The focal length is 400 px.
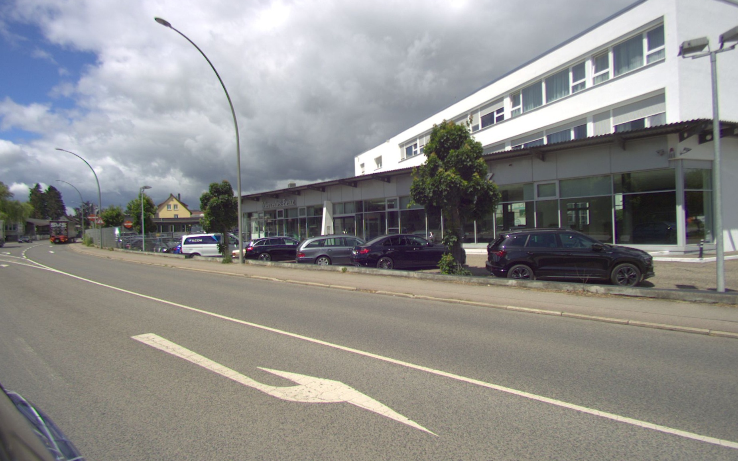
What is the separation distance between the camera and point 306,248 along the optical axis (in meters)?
17.0

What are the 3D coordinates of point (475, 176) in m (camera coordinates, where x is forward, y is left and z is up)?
(12.07, -3.20, 1.58)

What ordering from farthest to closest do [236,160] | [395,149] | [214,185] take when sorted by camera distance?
[395,149] > [214,185] > [236,160]

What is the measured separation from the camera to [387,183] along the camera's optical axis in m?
28.0

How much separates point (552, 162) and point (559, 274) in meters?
11.0

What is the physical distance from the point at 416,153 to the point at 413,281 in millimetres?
33762

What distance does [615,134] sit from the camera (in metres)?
16.9

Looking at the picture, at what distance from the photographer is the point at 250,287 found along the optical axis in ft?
36.6

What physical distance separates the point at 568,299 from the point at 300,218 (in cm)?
2984

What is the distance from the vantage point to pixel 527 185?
21.5 m

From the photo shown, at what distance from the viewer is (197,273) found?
15443 mm

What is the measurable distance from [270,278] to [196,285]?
94.7 inches

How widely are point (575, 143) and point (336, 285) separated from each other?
14.4m

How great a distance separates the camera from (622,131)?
55.1 ft

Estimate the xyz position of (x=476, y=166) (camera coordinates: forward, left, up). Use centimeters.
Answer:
(1217, -325, 188)

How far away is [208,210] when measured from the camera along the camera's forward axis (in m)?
23.8

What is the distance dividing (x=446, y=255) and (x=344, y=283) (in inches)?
227

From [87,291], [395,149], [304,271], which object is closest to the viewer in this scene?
[87,291]

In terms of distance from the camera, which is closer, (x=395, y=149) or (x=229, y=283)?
(x=229, y=283)

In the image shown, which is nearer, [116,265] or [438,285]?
[438,285]

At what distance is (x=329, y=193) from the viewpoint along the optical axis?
106 feet

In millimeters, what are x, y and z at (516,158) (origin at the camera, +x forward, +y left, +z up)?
(21409, -7829, 3720)

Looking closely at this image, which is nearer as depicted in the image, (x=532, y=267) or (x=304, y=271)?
(x=532, y=267)
